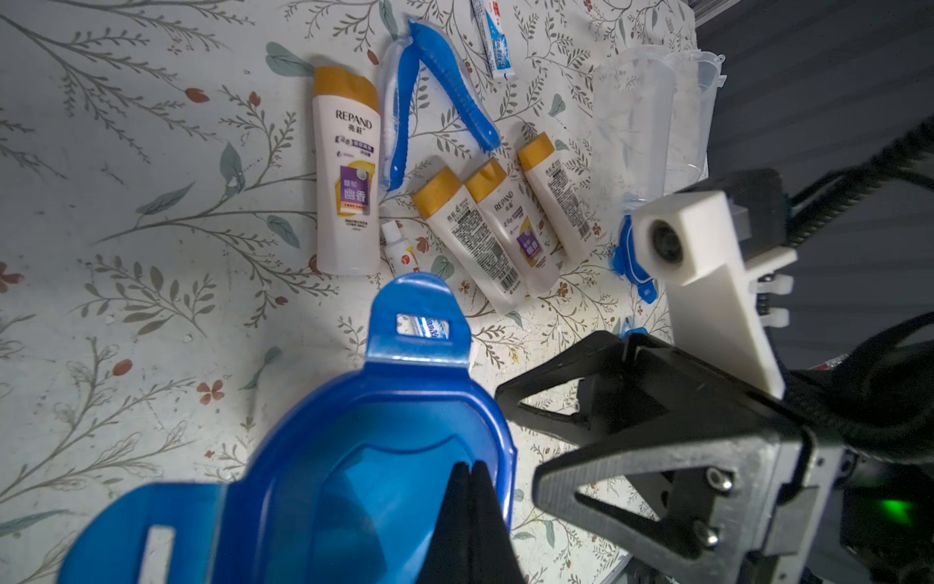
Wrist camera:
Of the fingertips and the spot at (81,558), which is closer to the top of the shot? The fingertips.
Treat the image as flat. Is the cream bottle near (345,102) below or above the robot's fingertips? Above.
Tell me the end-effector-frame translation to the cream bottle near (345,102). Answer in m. left by 0.073, up by 0.095 and forward by 0.165
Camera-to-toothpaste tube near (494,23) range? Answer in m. 0.282
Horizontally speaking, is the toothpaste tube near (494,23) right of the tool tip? Yep.
